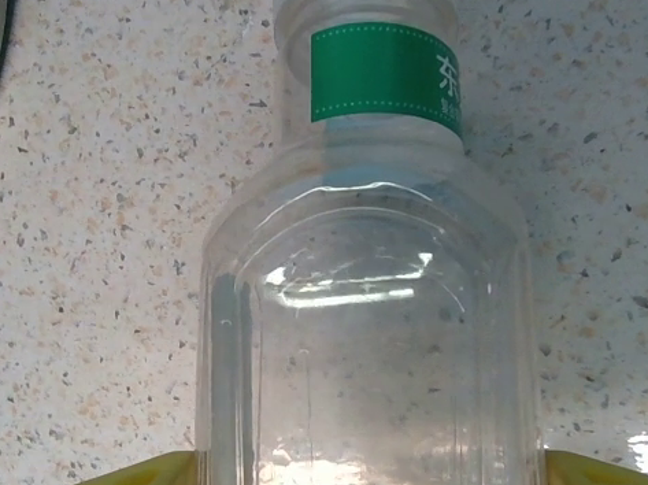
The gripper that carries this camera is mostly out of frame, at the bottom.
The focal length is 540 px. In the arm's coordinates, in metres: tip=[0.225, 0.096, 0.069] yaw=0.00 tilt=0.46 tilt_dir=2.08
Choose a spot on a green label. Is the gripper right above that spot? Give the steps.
Green label: at (380, 71)
Where the gripper would land: (369, 480)
Offset right in the picture ~ 0.001 m
Offset up in the picture ~ 0.071 m
Picture right, in the arm's axes = (cos(yaw), sin(yaw)) = (cos(0.00), sin(0.00)) = (1.000, 0.000)
Picture up, in the arm's axes = (-sin(yaw), cos(yaw)) = (0.000, 1.000)
Move = offset right * picture right + offset up * picture up = 0.001 * (1.000, 0.000) + 0.071 * (0.000, 1.000) = (0.001, 0.071) m
Goal = tip + move = (0.225, 0.096) + (0.001, 0.071) = (0.226, 0.167) m
Distance to move = sqrt(0.001**2 + 0.071**2) = 0.071 m
Lined up (within 0.02 m)? 0.071 >= 0.02, so no
